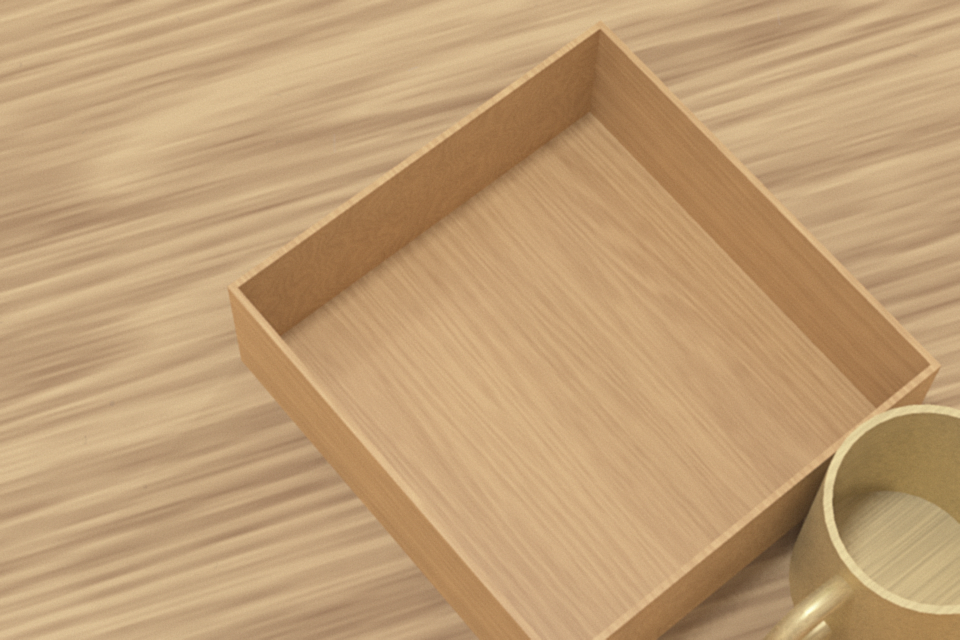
the spot at (655, 410) range from camera: 89.7 cm
the bin @ (574, 354) depth (from camera): 90.6 cm
estimated depth of the spot at (426, 536): 82.6 cm
depth of the spot at (766, 347): 90.9 cm
the spot at (899, 583) observed depth: 86.8 cm
